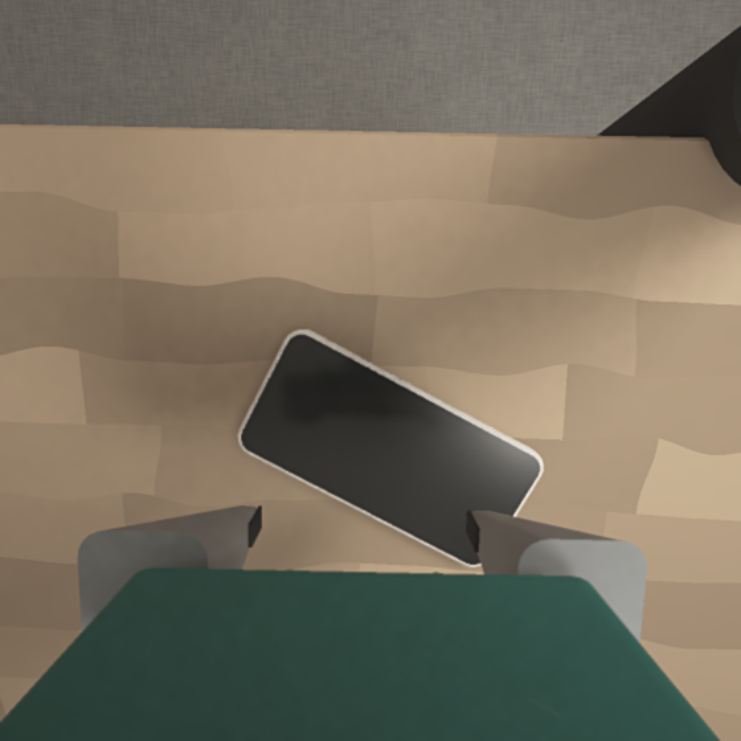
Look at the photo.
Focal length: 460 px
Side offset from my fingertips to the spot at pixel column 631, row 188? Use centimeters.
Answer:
right: 12.7 cm
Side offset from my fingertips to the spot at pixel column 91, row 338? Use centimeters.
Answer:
left: 13.9 cm
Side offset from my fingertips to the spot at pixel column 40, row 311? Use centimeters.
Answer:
left: 16.5 cm
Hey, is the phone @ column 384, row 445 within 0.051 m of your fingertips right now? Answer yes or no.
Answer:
no
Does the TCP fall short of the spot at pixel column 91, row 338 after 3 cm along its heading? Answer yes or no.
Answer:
yes
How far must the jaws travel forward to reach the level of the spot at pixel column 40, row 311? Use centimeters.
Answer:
~7.8 cm
